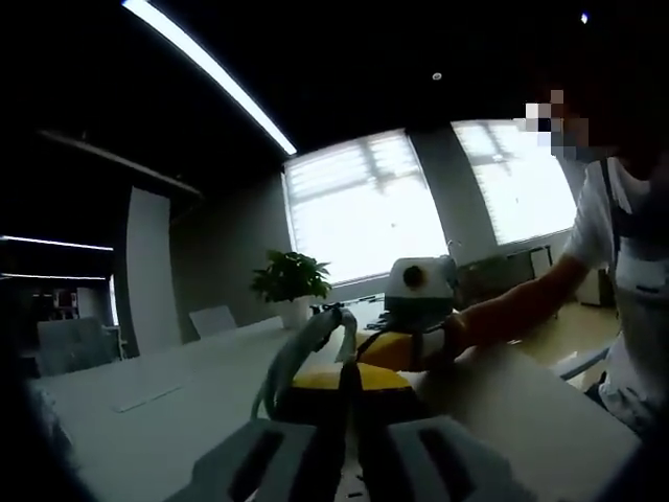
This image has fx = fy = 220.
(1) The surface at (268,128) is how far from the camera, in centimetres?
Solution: 188 cm from the camera.
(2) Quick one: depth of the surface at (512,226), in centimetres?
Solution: Somewhere near 215 cm.
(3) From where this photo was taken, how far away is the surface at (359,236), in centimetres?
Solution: 262 cm.
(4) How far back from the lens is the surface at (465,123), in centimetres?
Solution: The depth is 234 cm.
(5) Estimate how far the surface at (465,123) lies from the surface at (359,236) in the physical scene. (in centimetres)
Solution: About 229 cm, straight-line.
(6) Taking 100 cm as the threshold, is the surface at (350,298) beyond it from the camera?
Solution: Yep
